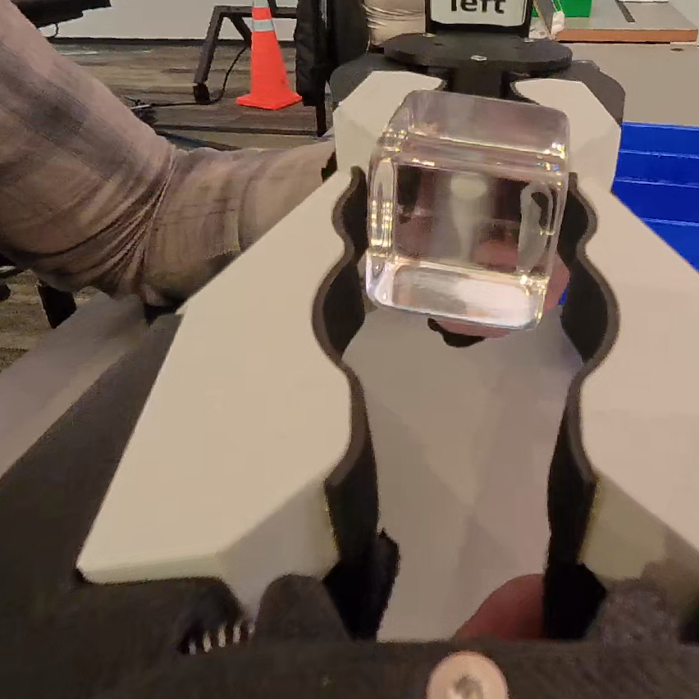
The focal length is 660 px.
For point (546, 267) versus point (44, 523), the deeper object is point (546, 267).
For point (434, 335) versus the cube at (464, 214), the deeper object is point (434, 335).
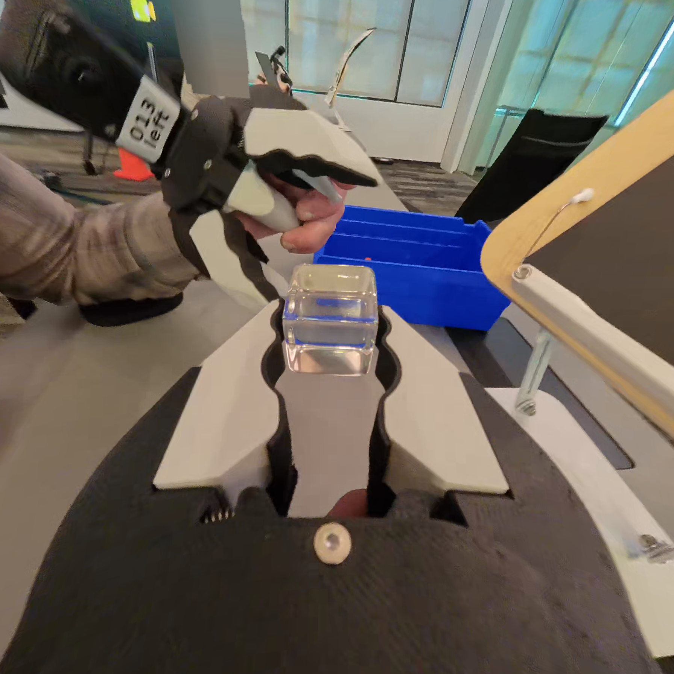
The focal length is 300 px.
For the bench at (67, 403) versus point (257, 230), the deeper object is the bench at (67, 403).
For point (7, 464) versus point (367, 3), the deeper object is point (367, 3).
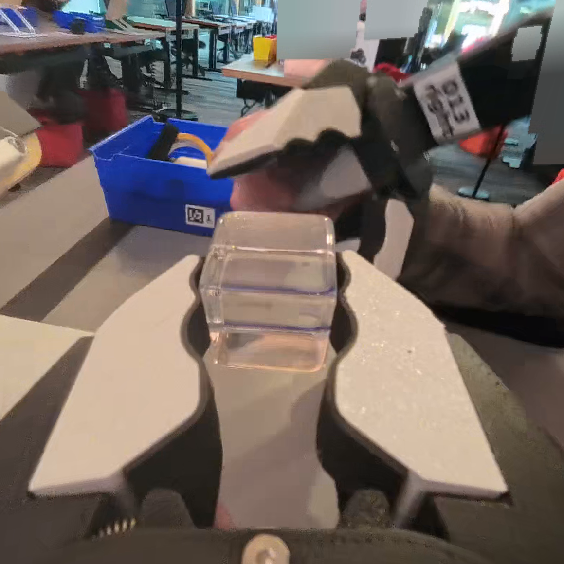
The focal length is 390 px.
For the blue bin at (155, 186) versus point (438, 553), the deeper object is the blue bin at (155, 186).
For point (319, 273) versus the desk at (64, 242), the deeper object is the desk at (64, 242).
